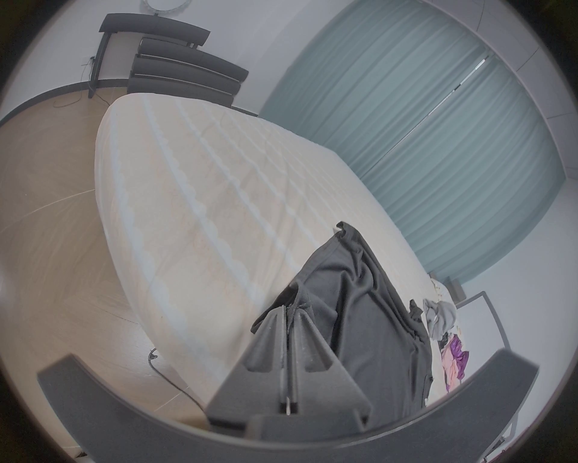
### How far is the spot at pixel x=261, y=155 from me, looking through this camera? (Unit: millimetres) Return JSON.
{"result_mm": 341}

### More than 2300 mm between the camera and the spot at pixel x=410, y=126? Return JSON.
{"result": false}

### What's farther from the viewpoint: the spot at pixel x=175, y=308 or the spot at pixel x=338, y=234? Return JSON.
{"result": "spot at pixel x=338, y=234"}

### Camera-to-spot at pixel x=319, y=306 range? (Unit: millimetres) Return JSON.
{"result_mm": 168}

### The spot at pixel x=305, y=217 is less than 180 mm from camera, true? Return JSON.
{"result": false}

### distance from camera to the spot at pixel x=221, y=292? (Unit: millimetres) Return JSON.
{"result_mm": 137}

